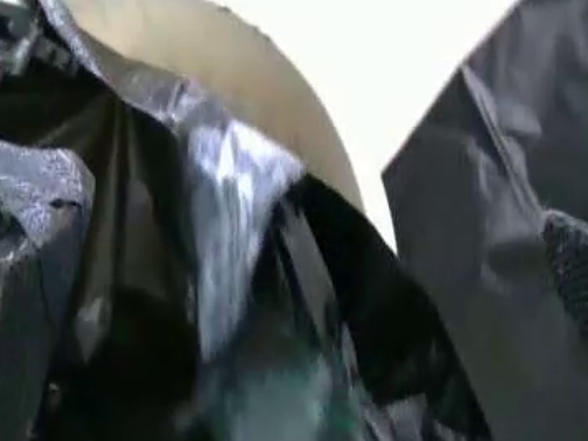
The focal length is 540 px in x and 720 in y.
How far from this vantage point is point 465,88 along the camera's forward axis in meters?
0.405

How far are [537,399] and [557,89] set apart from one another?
0.155 metres

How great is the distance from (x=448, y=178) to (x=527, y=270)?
74 millimetres

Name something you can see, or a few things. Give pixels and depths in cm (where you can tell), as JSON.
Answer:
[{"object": "bag", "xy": [221, 306]}, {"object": "bin", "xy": [254, 73], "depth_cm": 28.9}]

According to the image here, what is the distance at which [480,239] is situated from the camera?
365 millimetres

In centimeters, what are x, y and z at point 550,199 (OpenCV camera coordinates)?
(15.9, -1.0, 34.6)

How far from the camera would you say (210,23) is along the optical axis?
27.9cm

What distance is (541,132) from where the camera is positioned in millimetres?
358

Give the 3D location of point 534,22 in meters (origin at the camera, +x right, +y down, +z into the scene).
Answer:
(0.161, -0.101, 0.374)

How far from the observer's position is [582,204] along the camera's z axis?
337mm

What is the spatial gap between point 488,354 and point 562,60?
0.499ft

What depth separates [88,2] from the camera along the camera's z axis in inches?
10.63

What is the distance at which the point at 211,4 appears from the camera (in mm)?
279

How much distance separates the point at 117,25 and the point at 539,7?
0.276 meters

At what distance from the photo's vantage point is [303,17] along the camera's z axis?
0.589 m
